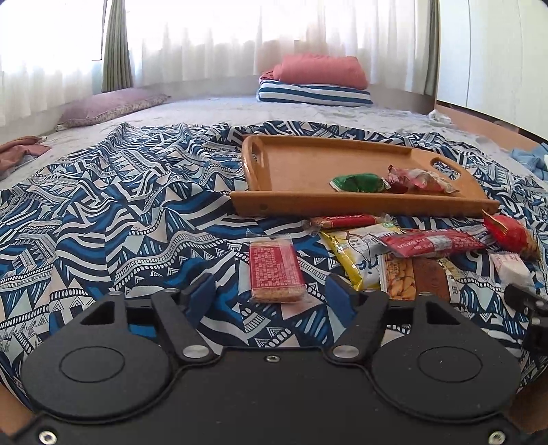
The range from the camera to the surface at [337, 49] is 55.9 in.
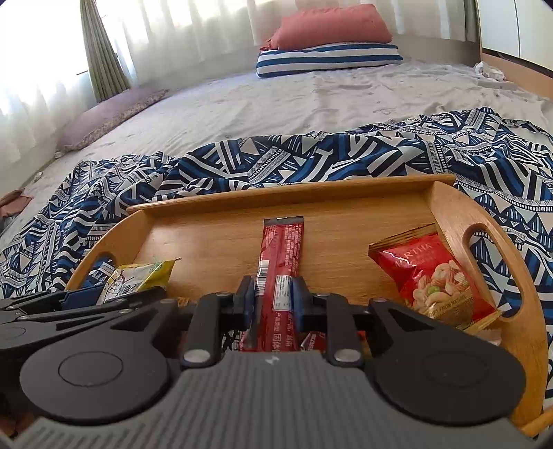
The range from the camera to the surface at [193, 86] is 49.8 in.
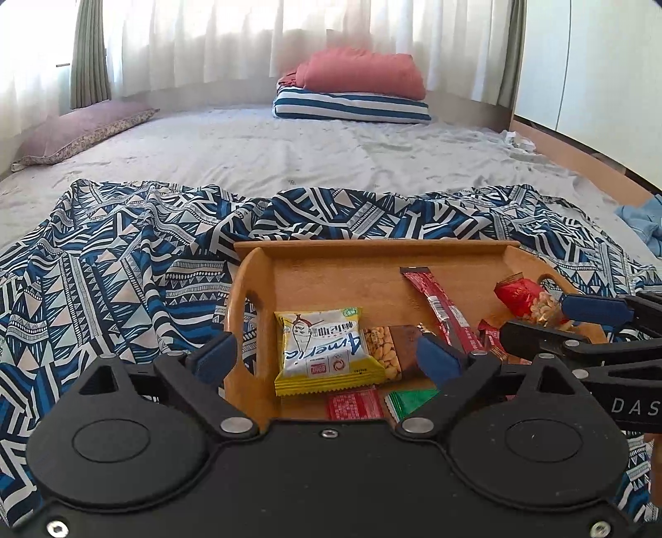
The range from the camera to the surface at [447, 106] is 56.0 in.
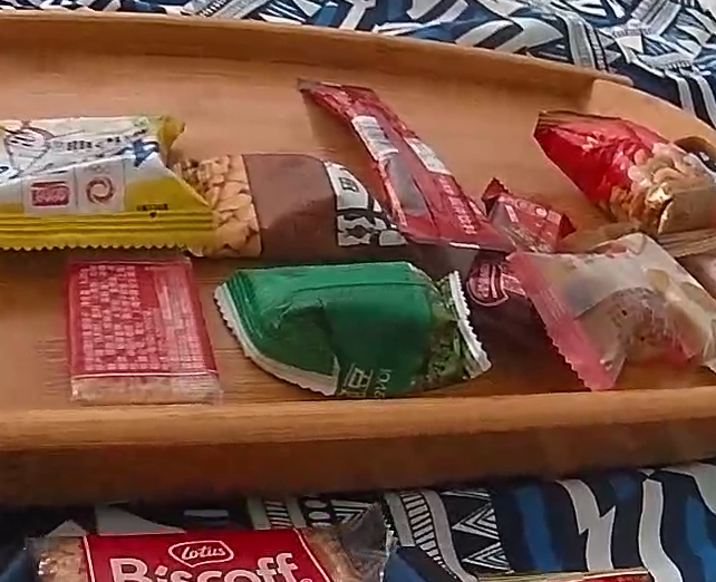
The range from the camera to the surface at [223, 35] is 14.1 in.
